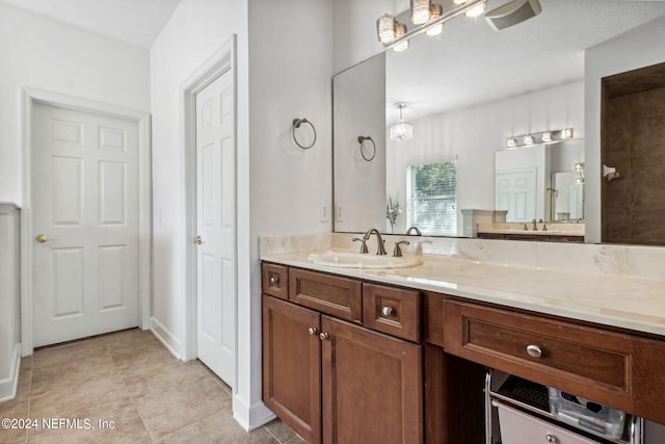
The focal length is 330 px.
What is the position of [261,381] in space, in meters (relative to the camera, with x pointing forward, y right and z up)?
(1.74, -0.38, -0.85)

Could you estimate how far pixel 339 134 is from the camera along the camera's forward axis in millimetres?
2086

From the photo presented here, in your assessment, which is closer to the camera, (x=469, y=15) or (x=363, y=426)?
(x=363, y=426)

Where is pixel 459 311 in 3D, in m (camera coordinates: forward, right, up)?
(0.95, 0.37, -0.26)

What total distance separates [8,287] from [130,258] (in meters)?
1.12

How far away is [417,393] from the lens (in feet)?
3.40

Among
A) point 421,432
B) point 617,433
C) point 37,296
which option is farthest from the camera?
point 37,296

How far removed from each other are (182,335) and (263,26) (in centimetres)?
221

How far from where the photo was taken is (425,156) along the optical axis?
68.0 inches

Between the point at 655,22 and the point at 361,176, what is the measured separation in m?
1.34

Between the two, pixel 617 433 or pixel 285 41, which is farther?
pixel 285 41

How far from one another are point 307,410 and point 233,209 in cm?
107

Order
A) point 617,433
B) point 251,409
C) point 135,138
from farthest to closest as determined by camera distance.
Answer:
1. point 135,138
2. point 251,409
3. point 617,433

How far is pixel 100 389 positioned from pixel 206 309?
77 cm

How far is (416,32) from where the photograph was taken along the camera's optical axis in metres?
1.69

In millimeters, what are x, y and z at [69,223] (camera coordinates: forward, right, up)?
(2824, -2288, -9)

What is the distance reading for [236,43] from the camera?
5.84 ft

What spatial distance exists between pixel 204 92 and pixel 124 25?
1197 millimetres

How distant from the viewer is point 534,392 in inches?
41.4

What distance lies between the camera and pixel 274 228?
5.90ft

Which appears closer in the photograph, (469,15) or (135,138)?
(469,15)

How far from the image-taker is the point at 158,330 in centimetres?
296

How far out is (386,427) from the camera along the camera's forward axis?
1133 millimetres
